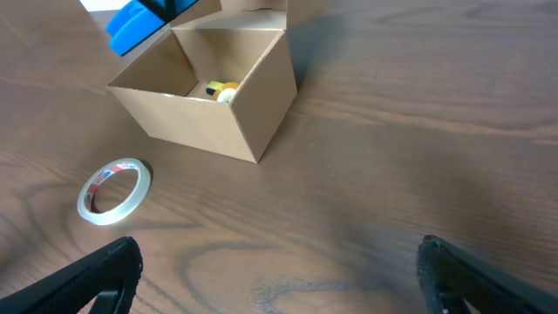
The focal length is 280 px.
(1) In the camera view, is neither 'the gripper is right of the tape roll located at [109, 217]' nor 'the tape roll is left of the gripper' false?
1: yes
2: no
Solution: 1
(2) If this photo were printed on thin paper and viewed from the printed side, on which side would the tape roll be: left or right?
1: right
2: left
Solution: 2
